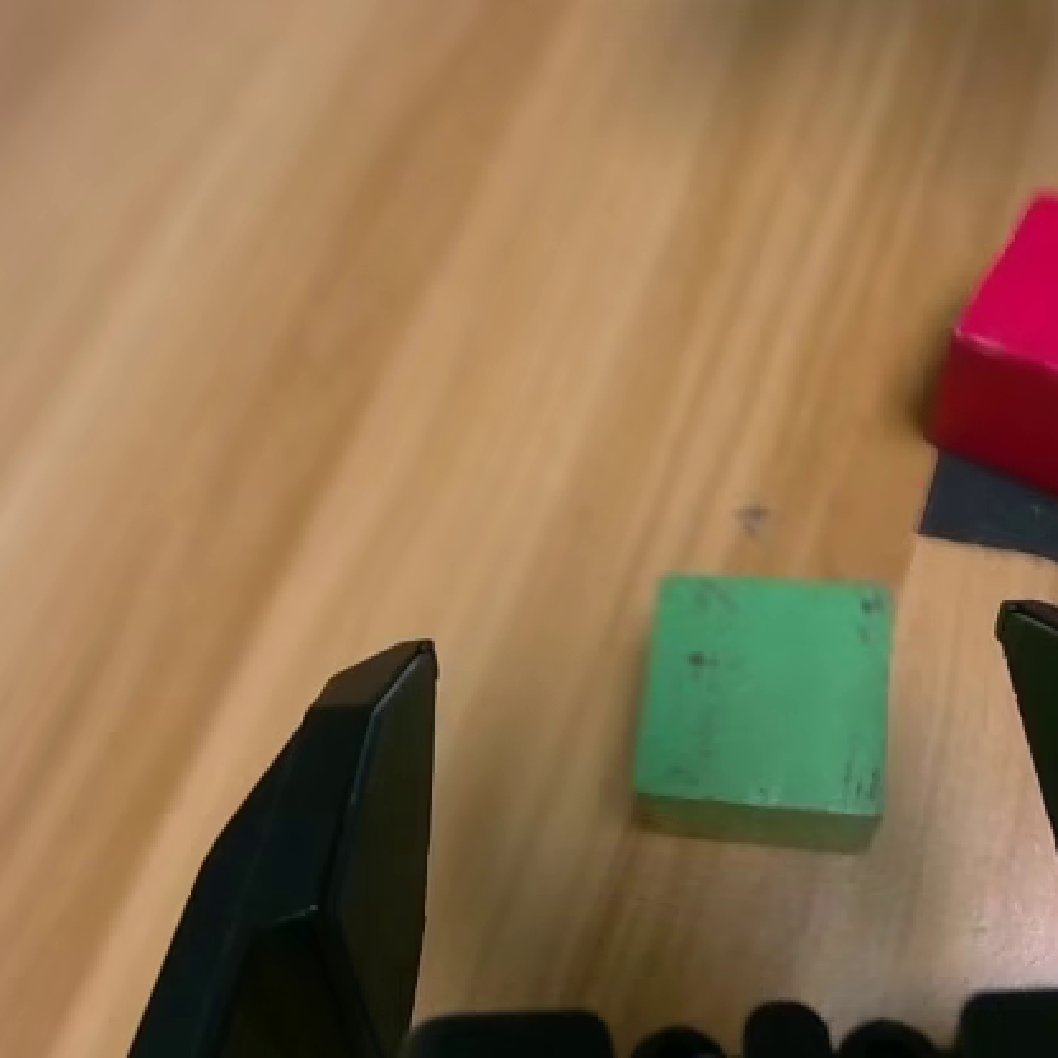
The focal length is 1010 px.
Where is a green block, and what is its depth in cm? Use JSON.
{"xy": [764, 700], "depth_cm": 17.1}
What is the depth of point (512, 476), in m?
0.245
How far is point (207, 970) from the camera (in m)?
0.073
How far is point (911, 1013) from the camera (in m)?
0.181
